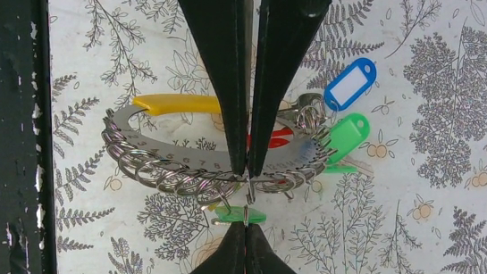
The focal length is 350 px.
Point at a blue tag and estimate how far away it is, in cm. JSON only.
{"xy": [355, 80], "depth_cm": 25.6}
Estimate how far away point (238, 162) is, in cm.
14.2
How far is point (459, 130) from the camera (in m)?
0.278
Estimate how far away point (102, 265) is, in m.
0.229
